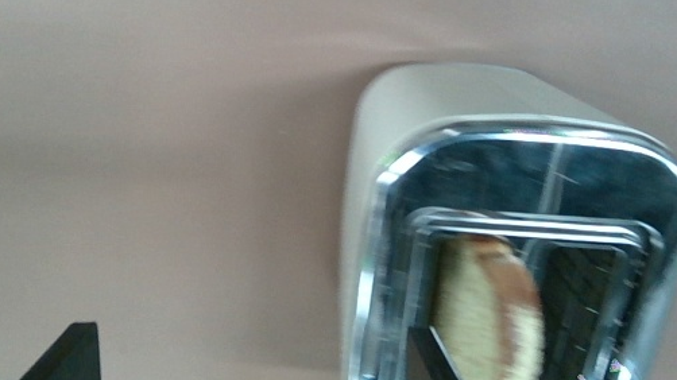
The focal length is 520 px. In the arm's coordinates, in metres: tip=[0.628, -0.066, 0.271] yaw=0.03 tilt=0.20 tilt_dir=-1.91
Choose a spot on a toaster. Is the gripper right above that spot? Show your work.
Toaster: pixel (449, 112)
Going straight down, the gripper lands at: (299, 122)
Error right in the image ≈ 0.081 m
Error up in the image ≈ 0.047 m
Image right, in the arm's axes = (cos(yaw), sin(yaw)) = (cos(0.03), sin(0.03)) = (1.000, 0.030)
Image up, in the arm's axes = (-sin(yaw), cos(yaw)) = (-0.030, 1.000)
Move = error right · image right + error up · image up = 0.081 · (1.000, 0.030) + 0.047 · (-0.030, 1.000) = (0.080, 0.049) m
Goal = tip + move = (0.628, -0.066) + (0.080, 0.049) = (0.708, -0.017) m
Length of the move = √(0.080² + 0.049²) = 0.094 m
Lined up (within 0.02 m)? 0.094 ≥ 0.02, so no
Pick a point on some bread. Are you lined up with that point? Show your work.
Bread: pixel (484, 314)
Going straight down, the gripper lands at: (299, 122)
Error right in the image ≈ 0.095 m
Error up in the image ≈ -0.039 m
Image right, in the arm's axes = (cos(yaw), sin(yaw)) = (cos(0.03), sin(0.03)) = (1.000, 0.030)
Image up, in the arm's axes = (-sin(yaw), cos(yaw)) = (-0.030, 1.000)
Move = error right · image right + error up · image up = 0.095 · (1.000, 0.030) + (-0.039) · (-0.030, 1.000) = (0.096, -0.036) m
Goal = tip + move = (0.628, -0.066) + (0.096, -0.036) = (0.724, -0.102) m
Length of the move = √(0.096² + (-0.036)²) = 0.103 m
Lined up (within 0.02 m)? 0.103 ≥ 0.02, so no
